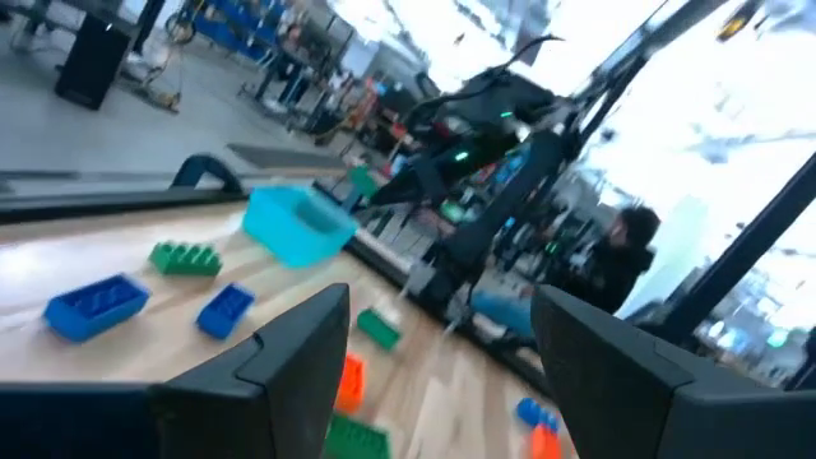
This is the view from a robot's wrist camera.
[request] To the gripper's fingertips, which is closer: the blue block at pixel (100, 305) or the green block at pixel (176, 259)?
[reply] blue block
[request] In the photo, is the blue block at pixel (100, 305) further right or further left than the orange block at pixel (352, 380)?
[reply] left
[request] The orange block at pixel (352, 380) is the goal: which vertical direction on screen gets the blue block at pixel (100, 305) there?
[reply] down
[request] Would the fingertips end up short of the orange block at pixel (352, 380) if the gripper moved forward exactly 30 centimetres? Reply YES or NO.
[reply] NO.
